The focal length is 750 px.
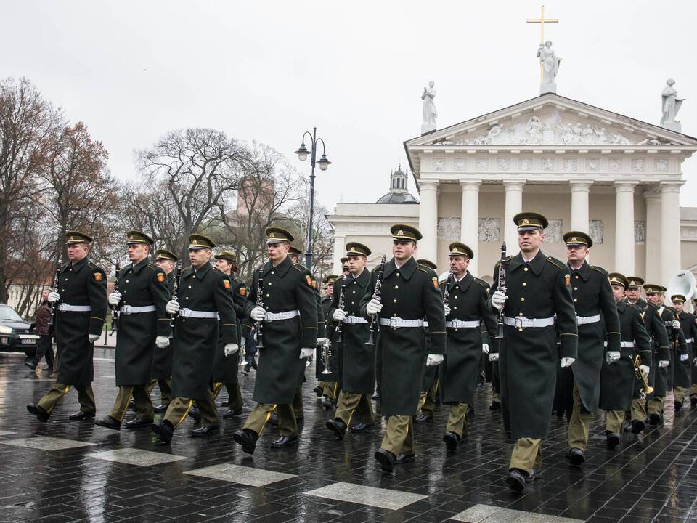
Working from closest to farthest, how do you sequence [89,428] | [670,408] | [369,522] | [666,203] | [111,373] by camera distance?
1. [369,522]
2. [89,428]
3. [670,408]
4. [111,373]
5. [666,203]

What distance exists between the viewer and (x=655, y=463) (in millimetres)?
8236

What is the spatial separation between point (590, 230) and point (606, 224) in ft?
3.71

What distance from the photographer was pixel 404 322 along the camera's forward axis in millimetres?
7609

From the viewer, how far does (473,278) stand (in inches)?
401

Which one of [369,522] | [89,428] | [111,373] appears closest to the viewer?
[369,522]

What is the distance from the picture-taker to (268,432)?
944cm

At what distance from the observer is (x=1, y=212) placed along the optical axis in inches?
1424

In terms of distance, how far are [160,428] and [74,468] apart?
1.34m

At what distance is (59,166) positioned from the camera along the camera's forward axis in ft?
127

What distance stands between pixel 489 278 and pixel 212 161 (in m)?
18.6

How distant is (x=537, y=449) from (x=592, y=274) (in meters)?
2.56

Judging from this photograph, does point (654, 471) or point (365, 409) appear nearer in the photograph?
point (654, 471)

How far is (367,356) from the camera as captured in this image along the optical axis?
9459 millimetres

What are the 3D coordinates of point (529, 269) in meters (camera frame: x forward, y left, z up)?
(7.18, -1.74, -0.08)

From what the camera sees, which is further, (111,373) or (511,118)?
(511,118)

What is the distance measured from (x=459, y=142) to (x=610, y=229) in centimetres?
1094

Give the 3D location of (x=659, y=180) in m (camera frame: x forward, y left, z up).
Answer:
(42.94, -17.88, 4.65)

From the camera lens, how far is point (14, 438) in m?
8.10

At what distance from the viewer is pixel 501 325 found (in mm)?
7194

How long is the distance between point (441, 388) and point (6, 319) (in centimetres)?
1829

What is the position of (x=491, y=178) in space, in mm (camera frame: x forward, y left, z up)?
(44302, -8487, 4918)

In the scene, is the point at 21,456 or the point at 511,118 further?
the point at 511,118
